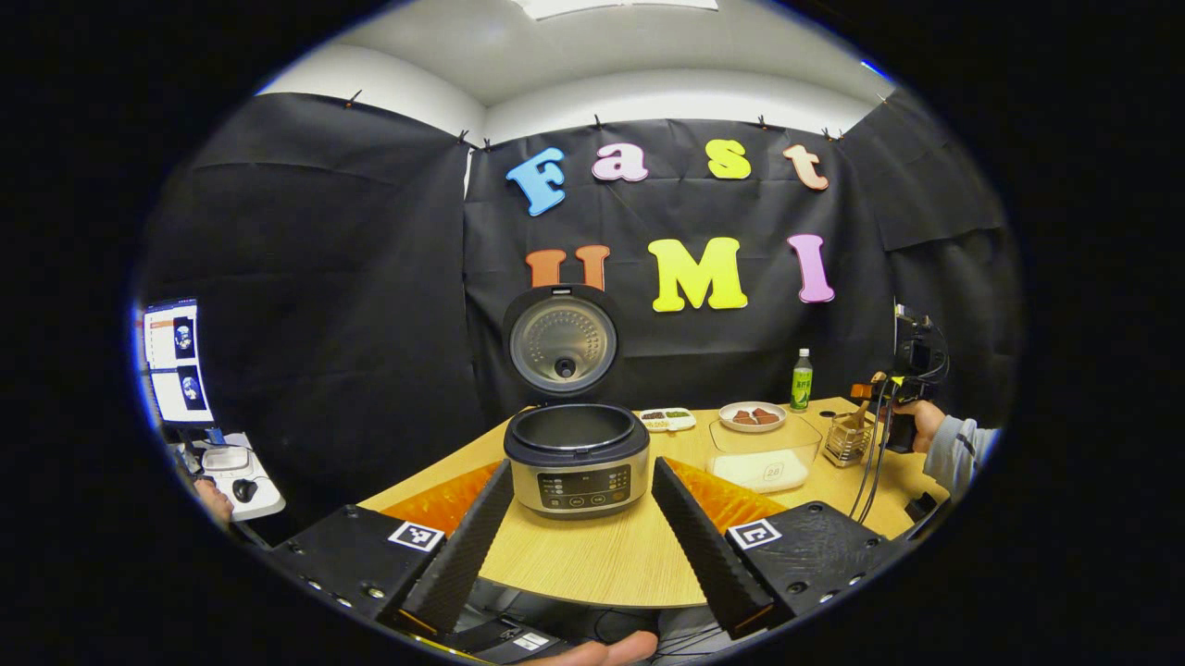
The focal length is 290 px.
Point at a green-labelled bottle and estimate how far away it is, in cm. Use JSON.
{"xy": [800, 387], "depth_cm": 69.1}
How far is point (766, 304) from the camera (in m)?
0.873
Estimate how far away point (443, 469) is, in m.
0.510
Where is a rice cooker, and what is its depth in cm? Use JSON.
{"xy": [574, 461], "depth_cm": 34.2}
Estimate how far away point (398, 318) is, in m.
0.847
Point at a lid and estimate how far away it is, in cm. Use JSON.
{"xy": [561, 340], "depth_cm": 50.4}
